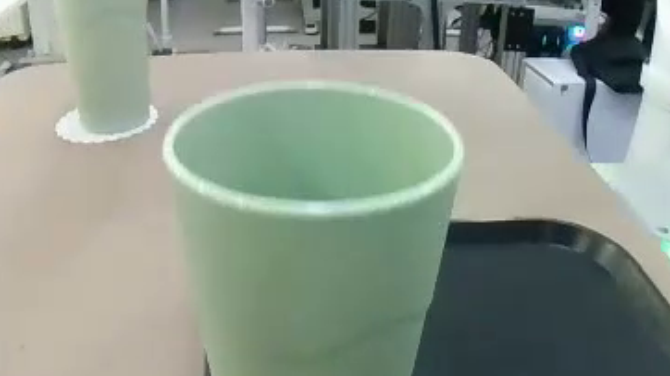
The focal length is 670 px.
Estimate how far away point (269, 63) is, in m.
0.721
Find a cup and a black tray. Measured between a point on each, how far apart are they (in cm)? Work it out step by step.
Cup: at (332, 223), depth ≈ 16.0 cm
Black tray: at (554, 349), depth ≈ 35.3 cm
Difference across the image ≈ 13.1 cm
Depth difference = 35.3 − 16.0 = 19.3 cm
Straight-line distance = √(difference across the image² + depth difference²) = √(13.1² + 19.3²) = 23.3 cm
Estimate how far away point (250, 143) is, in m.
0.227
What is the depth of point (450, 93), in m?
0.663
